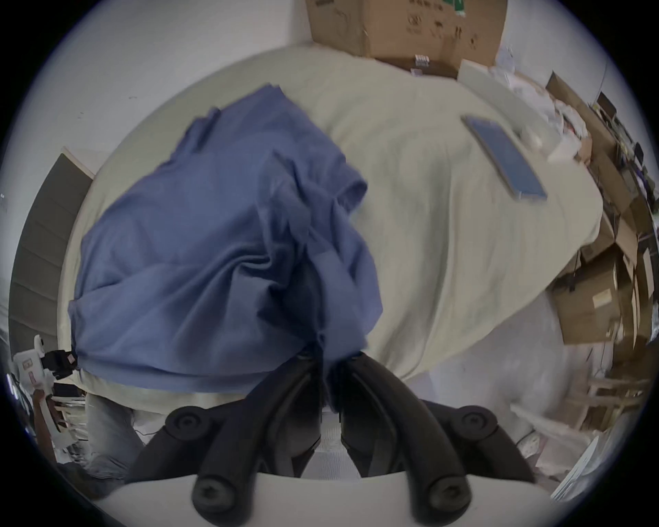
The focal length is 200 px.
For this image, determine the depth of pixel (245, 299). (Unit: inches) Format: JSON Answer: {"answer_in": 5}
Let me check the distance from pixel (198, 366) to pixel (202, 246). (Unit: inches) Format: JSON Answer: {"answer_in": 4}
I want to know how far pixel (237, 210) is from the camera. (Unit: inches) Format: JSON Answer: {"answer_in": 6}
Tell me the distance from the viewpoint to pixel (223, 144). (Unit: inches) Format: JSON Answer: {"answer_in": 8}
